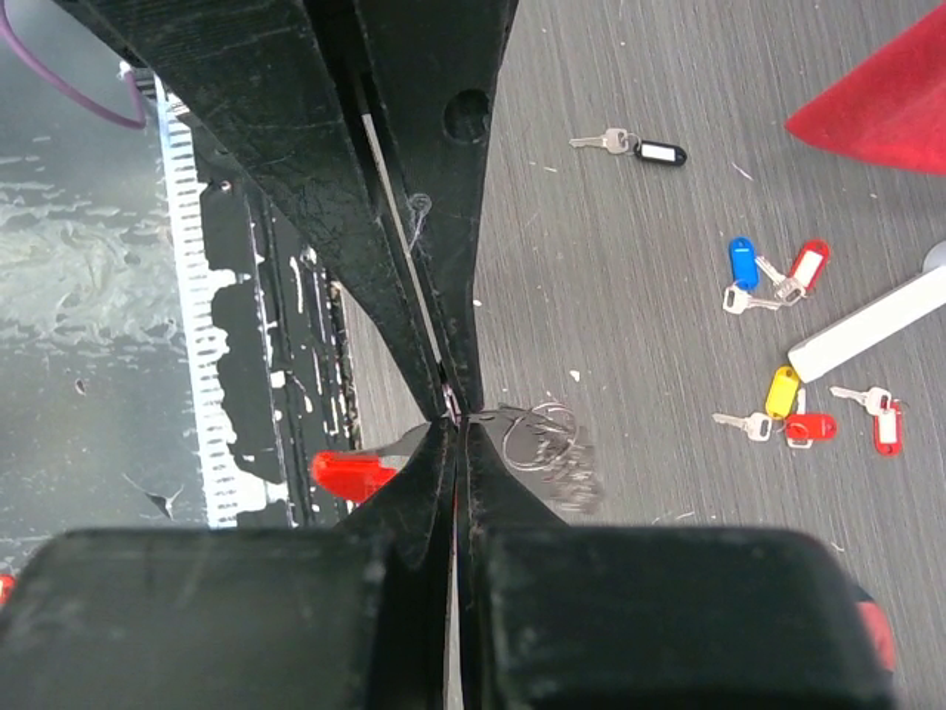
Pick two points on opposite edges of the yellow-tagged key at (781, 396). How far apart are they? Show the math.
Real size ~ 4.4 cm
Edge pixels: (775, 417), (790, 369)
Size in the image = sqrt((790 - 775)**2 + (417 - 369)**2) = 50 px
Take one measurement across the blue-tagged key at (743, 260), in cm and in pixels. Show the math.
Real size ~ 4.9 cm
Edge pixels: (740, 237), (748, 291)
Size in the image = sqrt((748 - 740)**2 + (291 - 237)**2) = 55 px
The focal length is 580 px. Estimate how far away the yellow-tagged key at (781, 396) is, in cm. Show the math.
Distance = focal length * real size / size in the image = 580 * 4.4 / 50 = 51.0 cm
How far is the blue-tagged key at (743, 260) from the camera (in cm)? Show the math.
Distance = focal length * real size / size in the image = 580 * 4.9 / 55 = 51.7 cm
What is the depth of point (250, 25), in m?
0.069
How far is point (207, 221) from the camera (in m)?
0.504
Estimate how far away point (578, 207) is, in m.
0.513
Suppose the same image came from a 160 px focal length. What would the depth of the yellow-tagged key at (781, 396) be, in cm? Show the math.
Distance = focal length * real size / size in the image = 160 * 4.4 / 50 = 14.1 cm
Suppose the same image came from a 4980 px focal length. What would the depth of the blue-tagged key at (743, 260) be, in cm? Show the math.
Distance = focal length * real size / size in the image = 4980 * 4.9 / 55 = 443.7 cm
